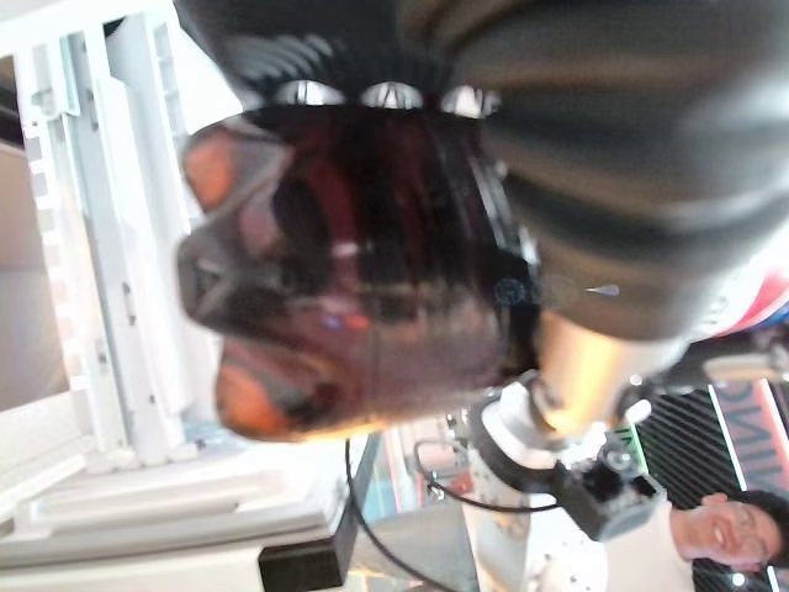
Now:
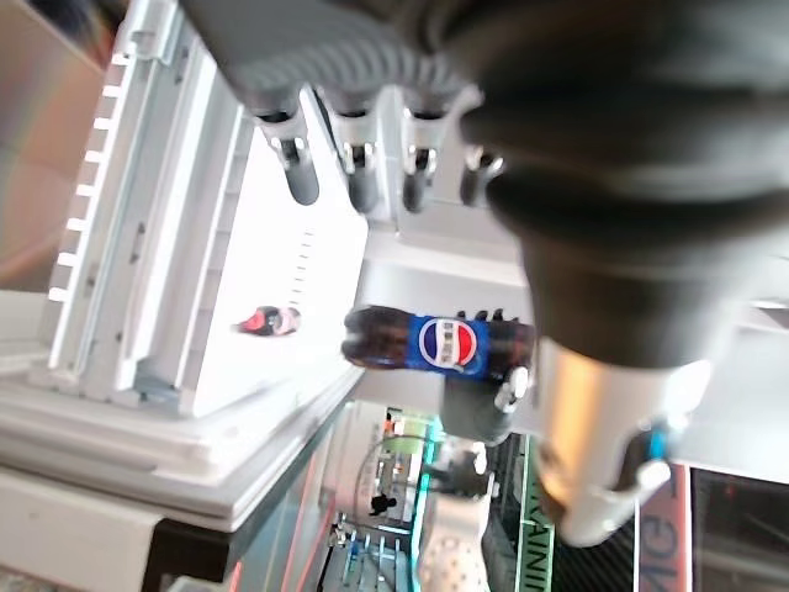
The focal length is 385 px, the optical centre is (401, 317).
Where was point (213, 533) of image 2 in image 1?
[316, 543]
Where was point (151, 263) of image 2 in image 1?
[150, 317]
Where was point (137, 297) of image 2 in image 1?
[151, 355]
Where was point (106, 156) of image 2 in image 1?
[61, 232]
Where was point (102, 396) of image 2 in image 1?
[162, 459]
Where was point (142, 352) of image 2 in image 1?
[179, 404]
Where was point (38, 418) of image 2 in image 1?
[111, 502]
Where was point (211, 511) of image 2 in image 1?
[305, 524]
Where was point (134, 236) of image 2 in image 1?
[123, 298]
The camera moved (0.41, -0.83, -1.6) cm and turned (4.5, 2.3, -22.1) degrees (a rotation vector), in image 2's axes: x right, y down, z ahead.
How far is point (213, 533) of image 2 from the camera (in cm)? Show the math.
In image 1: (316, 543)
Lens distortion: small
With the camera's turn undone = (316, 543) rotated by (-4.5, -2.3, 22.1) degrees = (205, 533)
Parallax in x = 205 - 213 = -8 px, too small to triangulate
Depth ≈ 19.1 cm
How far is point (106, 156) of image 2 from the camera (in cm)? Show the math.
In image 1: (61, 232)
Lens distortion: small
With the camera's turn undone = (61, 232) rotated by (-4.5, -2.3, 22.1) degrees = (95, 136)
Parallax in y = 136 - 156 = -20 px
Pixels from centre = 136 - 317 = -181 px
Depth = (focal length · move down - pixels from centre · move ahead) / parallax = (385 · (-0.83) - (-181) · (-1.6)) / (-20) = (-319.55 - 289.6) / (-20) = -609.15 / (-20) = 30.5 cm
